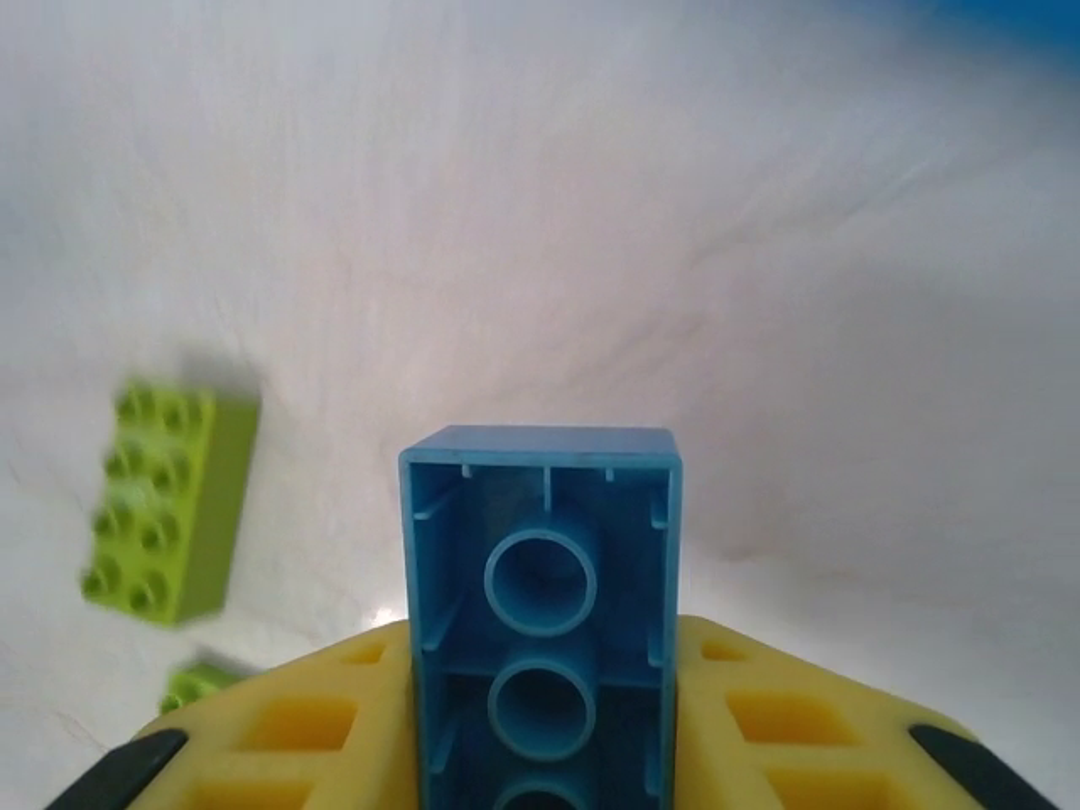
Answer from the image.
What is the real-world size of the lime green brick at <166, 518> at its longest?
Roughly 0.060 m at its longest.
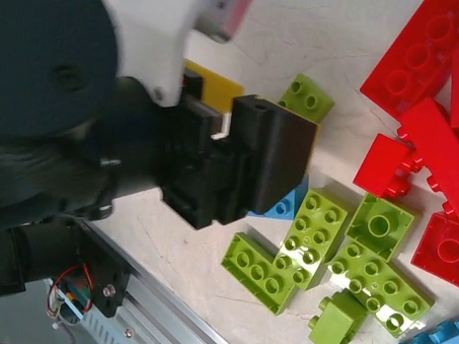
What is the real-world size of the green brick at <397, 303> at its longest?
Roughly 0.062 m at its longest.
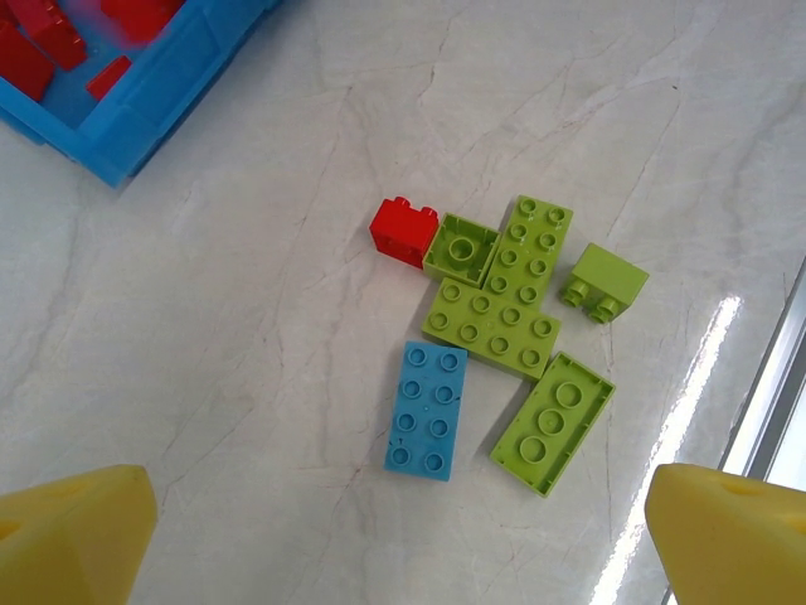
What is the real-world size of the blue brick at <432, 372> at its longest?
Roughly 0.063 m at its longest.
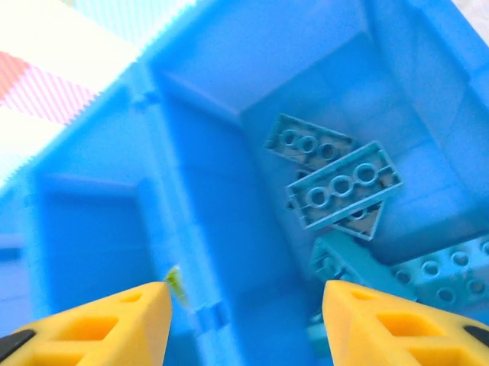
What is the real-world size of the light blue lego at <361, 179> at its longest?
Roughly 0.064 m at its longest.
